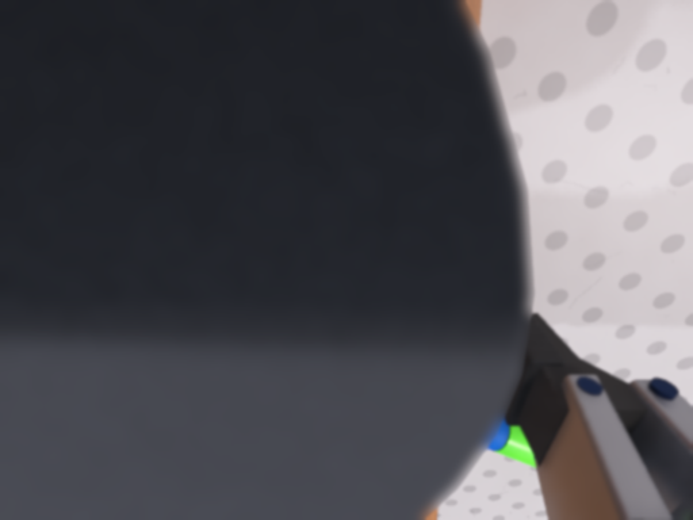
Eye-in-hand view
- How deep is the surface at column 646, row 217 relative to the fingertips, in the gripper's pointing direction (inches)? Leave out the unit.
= 0.6
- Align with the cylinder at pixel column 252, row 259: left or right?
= left
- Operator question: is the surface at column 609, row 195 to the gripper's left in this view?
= no
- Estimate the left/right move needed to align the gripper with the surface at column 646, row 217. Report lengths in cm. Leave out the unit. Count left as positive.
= -7.4
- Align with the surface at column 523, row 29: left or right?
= right
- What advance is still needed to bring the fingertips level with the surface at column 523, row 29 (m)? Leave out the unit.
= 0.018
